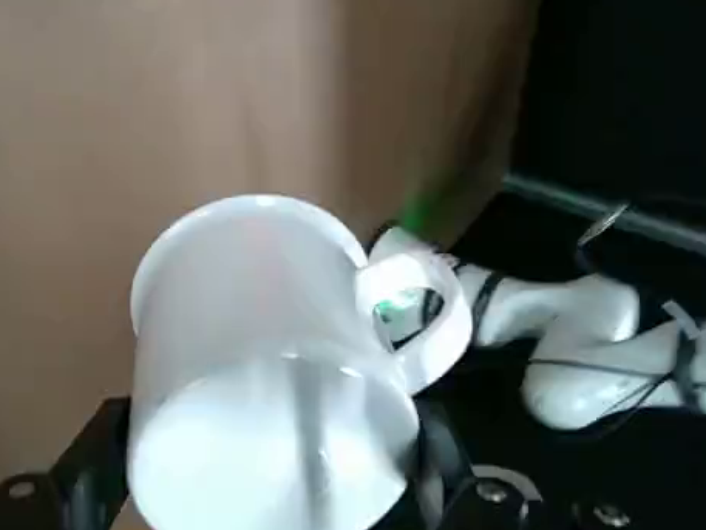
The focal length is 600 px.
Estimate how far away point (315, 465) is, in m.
0.135
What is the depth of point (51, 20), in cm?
40.0
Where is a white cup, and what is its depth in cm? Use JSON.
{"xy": [277, 424], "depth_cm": 12.8}
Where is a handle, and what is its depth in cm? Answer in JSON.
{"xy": [431, 354], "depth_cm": 14.5}
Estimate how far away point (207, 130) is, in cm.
56.4
